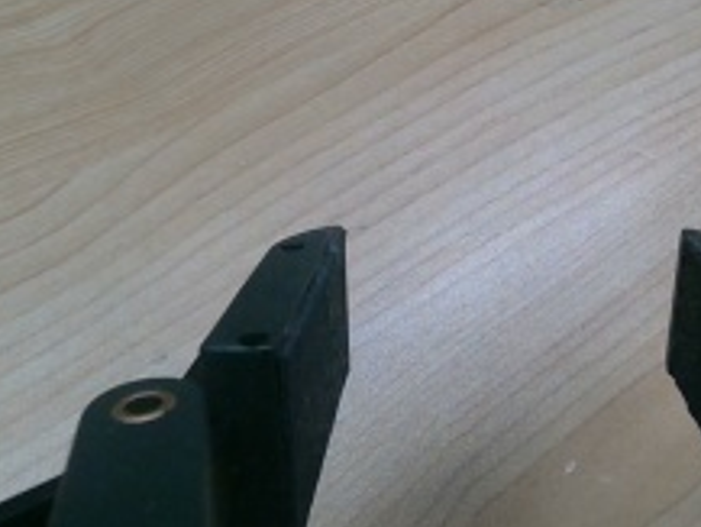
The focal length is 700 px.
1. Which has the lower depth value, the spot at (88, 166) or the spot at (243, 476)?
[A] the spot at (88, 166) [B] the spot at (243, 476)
[B]
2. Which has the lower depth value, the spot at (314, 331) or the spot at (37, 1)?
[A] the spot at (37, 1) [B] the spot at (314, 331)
[B]
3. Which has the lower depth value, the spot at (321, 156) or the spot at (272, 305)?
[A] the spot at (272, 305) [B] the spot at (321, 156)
[A]
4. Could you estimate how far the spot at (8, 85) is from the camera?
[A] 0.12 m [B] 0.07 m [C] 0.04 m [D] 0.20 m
[D]
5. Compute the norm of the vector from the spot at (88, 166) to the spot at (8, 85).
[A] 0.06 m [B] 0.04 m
[B]
